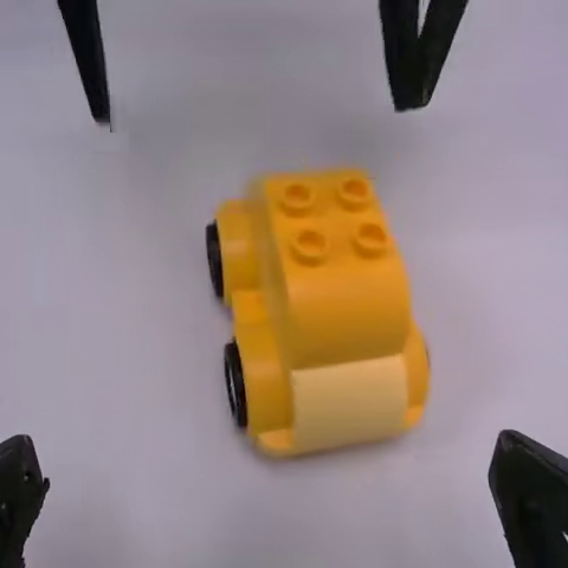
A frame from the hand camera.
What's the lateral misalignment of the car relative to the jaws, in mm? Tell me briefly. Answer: From here, 19 millimetres right.
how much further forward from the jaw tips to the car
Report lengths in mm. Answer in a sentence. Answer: It's 39 millimetres.
